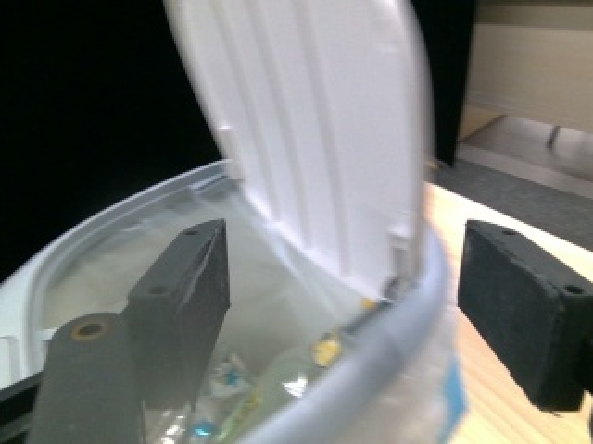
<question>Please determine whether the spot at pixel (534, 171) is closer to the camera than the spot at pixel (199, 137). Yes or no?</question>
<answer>no</answer>
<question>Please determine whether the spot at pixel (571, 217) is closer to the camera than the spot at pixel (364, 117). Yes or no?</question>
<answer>no</answer>
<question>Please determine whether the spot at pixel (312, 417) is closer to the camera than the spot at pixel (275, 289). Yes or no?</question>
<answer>yes</answer>
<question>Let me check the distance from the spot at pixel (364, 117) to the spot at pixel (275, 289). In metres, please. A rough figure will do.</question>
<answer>0.2 meters</answer>
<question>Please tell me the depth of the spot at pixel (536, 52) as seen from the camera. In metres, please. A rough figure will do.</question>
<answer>1.4 meters</answer>
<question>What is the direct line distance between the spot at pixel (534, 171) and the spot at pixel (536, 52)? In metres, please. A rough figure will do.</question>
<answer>0.5 meters</answer>
